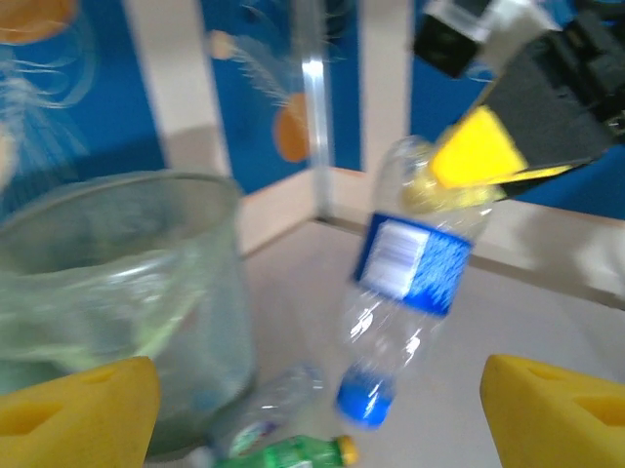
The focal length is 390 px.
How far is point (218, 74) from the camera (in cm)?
72.0
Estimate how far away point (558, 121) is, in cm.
16.1
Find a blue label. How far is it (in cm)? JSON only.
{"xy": [411, 262], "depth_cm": 18.8}
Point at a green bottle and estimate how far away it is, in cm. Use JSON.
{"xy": [296, 452], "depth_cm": 39.4}
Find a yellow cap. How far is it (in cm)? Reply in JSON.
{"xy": [350, 450], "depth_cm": 42.0}
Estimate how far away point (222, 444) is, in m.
0.421
